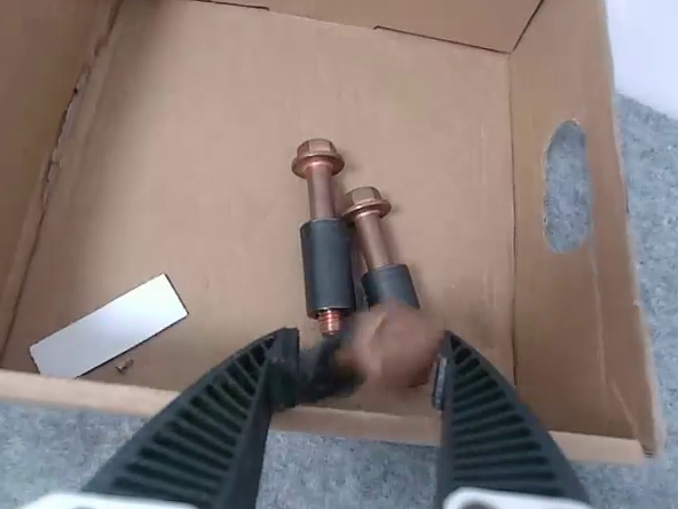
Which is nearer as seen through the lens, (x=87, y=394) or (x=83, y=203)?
(x=87, y=394)

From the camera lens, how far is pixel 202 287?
191 mm

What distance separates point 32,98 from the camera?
0.179 m

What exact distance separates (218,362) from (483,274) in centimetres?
10.9

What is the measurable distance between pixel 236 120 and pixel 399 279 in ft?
0.318

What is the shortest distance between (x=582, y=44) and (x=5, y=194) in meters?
0.205

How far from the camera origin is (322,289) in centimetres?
18.1

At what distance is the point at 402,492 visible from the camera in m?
0.178

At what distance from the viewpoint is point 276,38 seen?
0.235 meters

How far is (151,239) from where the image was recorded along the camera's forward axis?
19.5 centimetres

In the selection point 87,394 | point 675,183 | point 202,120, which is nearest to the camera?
point 87,394

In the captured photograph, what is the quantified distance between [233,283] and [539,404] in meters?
0.117

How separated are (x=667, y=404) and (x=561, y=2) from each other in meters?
0.163

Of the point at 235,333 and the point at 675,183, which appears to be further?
the point at 675,183

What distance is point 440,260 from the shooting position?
0.685ft

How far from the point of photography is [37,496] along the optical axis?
164 mm

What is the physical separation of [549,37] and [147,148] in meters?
0.168

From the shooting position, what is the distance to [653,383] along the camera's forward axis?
0.134 metres

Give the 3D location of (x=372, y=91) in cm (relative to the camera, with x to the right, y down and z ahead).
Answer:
(1.5, -7.3, 23.2)

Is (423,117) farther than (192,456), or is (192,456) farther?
(423,117)

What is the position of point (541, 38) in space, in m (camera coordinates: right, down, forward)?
(0.085, -0.090, 0.217)

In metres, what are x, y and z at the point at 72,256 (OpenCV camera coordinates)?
(-0.097, 0.001, 0.189)

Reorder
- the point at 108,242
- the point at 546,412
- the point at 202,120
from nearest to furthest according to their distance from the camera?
1. the point at 546,412
2. the point at 108,242
3. the point at 202,120
